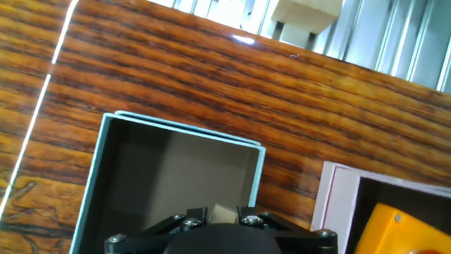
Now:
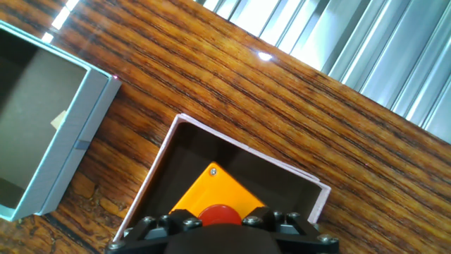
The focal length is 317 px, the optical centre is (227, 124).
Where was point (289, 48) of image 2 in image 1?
[402, 73]
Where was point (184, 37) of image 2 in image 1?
[303, 85]
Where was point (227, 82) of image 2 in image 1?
[353, 118]
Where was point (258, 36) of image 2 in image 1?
[372, 68]
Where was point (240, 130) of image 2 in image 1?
[376, 162]
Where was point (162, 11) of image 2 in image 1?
[276, 65]
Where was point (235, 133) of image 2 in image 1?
[372, 166]
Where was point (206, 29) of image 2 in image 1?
[322, 73]
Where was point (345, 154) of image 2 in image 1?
out of view
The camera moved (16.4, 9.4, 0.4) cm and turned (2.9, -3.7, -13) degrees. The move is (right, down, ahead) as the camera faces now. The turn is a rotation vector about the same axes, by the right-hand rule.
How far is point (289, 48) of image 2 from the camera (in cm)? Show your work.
Match in image 1: (402, 73)
Lens distortion: small
Without the rotation = (402, 73) rotated by (-2.9, 3.7, 13) degrees = (434, 132)
Disparity in x = 434 - 289 = 145 px
Pixels from centre = 434 - 227 = 207 px
Depth = (focal length × move right - pixels from centre × move ahead) / disparity = (317 × 16.4 - 207 × 0.4) / 145 = (5198.8 - 82.8) / 145 = 5116 / 145 = 35.3 cm
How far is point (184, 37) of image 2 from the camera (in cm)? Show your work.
Match in image 1: (303, 85)
Lens distortion: small
Without the rotation = (303, 85) rotated by (-2.9, 3.7, 13) degrees = (330, 121)
Disparity in x = 330 - 184 = 146 px
Pixels from centre = 330 - 227 = 103 px
Depth = (focal length × move right - pixels from centre × move ahead) / disparity = (317 × 16.4 - 103 × 0.4) / 146 = (5198.8 - 41.2) / 146 = 5157.6 / 146 = 35.3 cm
